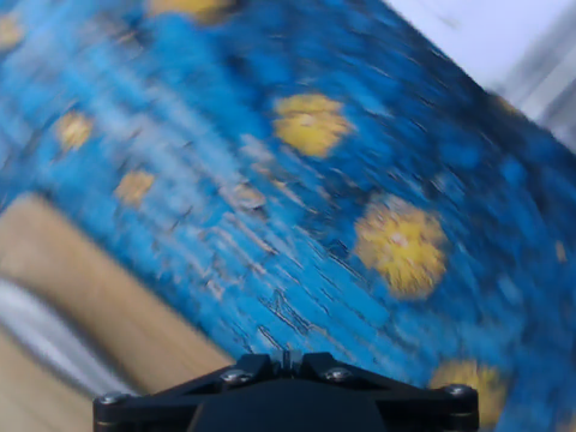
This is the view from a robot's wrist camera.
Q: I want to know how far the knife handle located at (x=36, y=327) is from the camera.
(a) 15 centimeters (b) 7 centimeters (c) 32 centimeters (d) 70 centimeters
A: (c)
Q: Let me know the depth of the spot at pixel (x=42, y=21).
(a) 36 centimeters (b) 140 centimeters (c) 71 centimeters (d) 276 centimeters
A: (a)
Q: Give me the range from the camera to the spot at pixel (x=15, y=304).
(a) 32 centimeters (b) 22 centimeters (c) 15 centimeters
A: (a)
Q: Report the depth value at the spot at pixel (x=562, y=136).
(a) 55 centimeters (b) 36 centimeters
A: (b)
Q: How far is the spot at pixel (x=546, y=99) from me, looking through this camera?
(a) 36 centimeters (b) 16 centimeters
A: (a)
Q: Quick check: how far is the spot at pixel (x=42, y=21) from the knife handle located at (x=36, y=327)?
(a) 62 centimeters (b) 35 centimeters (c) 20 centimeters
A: (c)
